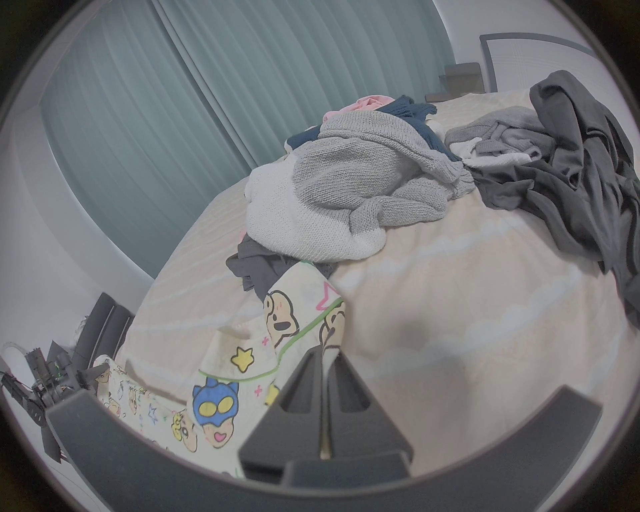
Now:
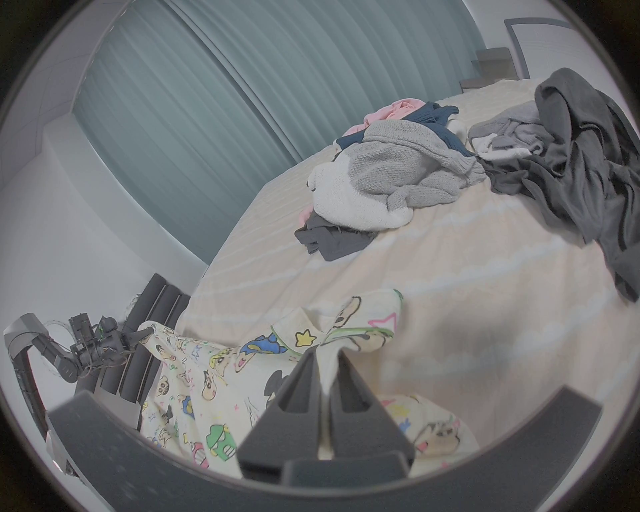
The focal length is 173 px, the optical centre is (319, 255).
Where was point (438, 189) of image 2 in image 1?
[420, 202]
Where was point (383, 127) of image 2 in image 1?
[345, 120]
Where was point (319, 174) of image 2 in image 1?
[256, 180]
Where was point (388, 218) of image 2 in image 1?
[351, 245]
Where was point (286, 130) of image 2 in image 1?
[243, 137]
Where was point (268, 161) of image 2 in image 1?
[223, 169]
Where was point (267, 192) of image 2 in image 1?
[217, 204]
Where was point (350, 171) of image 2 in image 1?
[296, 175]
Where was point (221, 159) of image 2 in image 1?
[172, 165]
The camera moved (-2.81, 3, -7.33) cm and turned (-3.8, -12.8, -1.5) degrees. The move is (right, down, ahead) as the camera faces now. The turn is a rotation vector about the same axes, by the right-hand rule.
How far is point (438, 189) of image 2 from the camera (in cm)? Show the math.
Match in image 1: (420, 202)
Lens distortion: too large to triangulate
Depth by eye ≈ 19.5 cm
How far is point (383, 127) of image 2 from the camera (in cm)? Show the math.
Match in image 1: (345, 120)
Lens distortion: too large to triangulate
Depth by eye ≈ 22.2 cm
